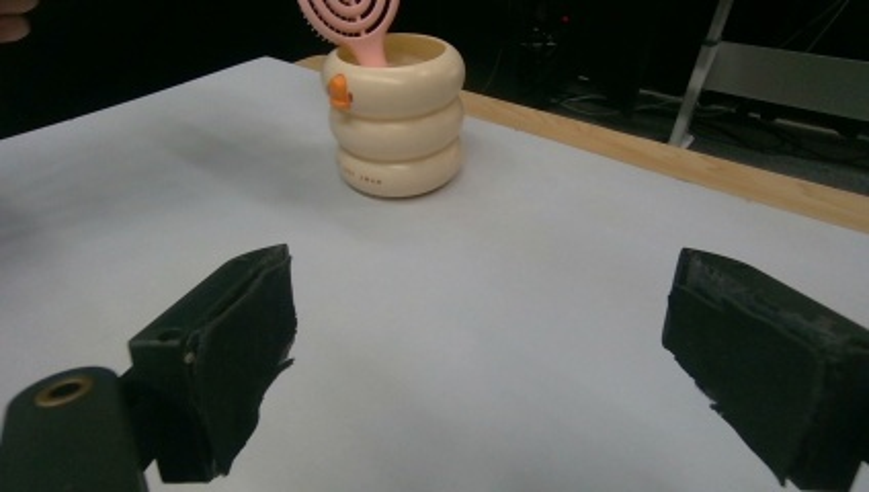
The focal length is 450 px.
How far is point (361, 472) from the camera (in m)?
0.189
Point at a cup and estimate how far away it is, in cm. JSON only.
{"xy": [396, 113], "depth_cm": 29.5}
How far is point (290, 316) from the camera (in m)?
0.086
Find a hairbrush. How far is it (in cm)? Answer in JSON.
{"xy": [337, 21], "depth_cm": 28.8}
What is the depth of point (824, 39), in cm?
137.9
